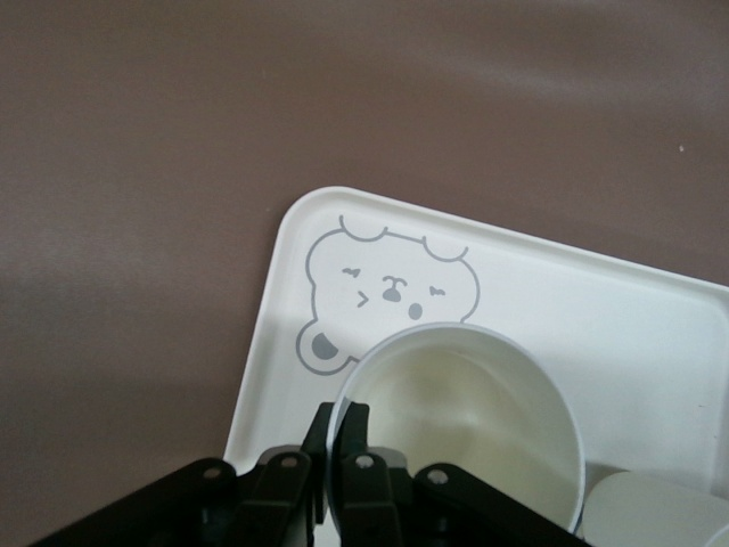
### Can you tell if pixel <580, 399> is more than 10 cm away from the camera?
Yes

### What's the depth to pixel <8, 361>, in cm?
About 22.6 cm

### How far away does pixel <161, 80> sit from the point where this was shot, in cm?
About 24.8 cm

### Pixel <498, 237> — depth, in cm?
About 26.5 cm

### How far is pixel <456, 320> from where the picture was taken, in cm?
About 26.1 cm

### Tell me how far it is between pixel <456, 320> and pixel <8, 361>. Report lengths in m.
About 0.241 m

